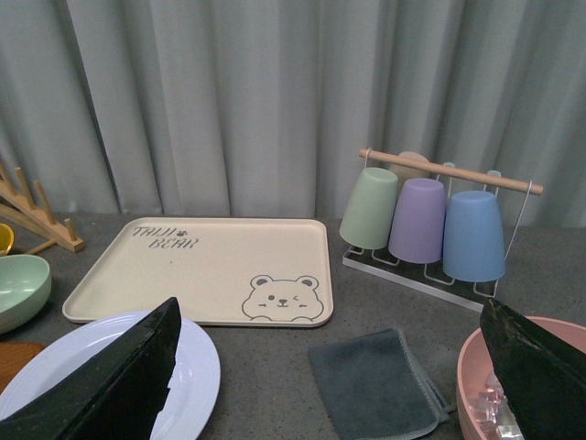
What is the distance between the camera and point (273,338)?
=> In camera coordinates, point (273,338) has a depth of 47.8 cm.
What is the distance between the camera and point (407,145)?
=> In camera coordinates, point (407,145) has a depth of 69.3 cm.
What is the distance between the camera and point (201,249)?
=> In camera coordinates, point (201,249) has a depth of 66.0 cm.
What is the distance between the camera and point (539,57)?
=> In camera coordinates, point (539,57) has a depth of 62.4 cm.
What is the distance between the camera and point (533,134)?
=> In camera coordinates, point (533,134) has a depth of 67.7 cm.
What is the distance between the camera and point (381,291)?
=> In camera coordinates, point (381,291) has a depth of 56.3 cm.
